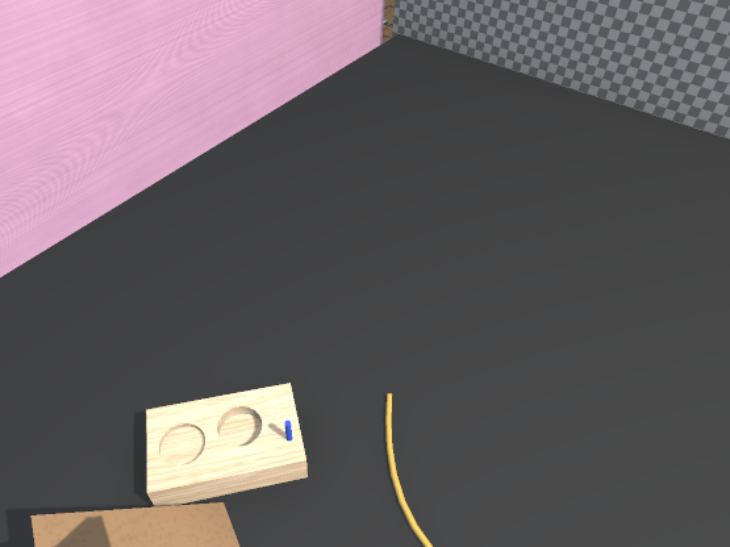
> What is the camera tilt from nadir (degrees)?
44
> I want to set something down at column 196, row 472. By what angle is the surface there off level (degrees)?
0
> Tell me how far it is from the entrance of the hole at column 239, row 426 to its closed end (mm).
11
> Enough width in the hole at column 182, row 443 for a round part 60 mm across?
No.
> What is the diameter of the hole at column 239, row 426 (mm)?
34
